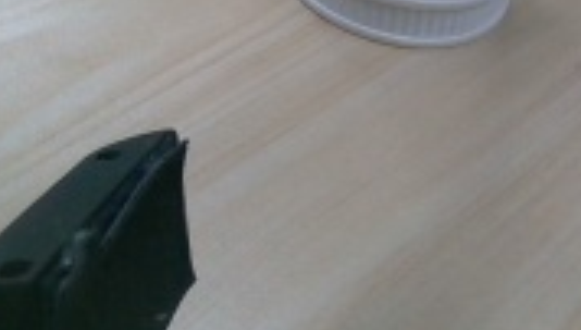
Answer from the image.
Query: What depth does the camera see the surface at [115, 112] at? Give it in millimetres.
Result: 186 mm
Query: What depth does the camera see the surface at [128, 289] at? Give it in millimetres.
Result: 81 mm
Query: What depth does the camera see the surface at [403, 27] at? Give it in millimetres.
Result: 208 mm
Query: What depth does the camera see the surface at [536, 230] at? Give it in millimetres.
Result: 174 mm
